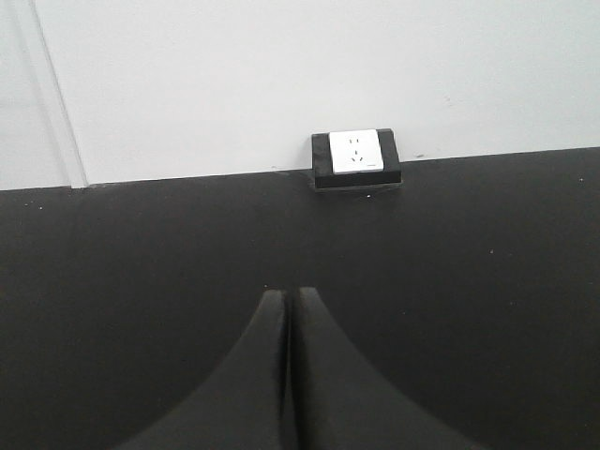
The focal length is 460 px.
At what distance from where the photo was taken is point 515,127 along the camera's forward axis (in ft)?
2.740

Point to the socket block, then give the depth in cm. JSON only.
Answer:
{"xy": [356, 162], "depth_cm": 77.7}

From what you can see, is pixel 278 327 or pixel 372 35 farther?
pixel 372 35

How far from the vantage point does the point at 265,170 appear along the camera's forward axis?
2.821ft

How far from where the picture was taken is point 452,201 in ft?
2.344

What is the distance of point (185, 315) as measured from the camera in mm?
520

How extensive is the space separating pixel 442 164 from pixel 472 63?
0.177m

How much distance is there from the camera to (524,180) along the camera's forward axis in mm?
756

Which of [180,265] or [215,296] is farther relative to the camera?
[180,265]

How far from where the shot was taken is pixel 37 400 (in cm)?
43.0

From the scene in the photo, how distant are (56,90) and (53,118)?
0.166 feet

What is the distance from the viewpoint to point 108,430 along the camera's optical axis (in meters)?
0.399

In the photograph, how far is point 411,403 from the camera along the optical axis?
0.069 m

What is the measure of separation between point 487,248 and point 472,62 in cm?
35.0

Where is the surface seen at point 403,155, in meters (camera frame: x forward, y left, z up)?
(0.856, -0.213, 0.092)

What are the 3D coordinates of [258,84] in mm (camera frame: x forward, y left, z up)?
(784, 52, 203)

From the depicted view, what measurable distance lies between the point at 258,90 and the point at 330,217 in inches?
10.33

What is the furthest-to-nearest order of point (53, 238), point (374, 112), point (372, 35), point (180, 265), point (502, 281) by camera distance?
point (374, 112)
point (372, 35)
point (53, 238)
point (180, 265)
point (502, 281)
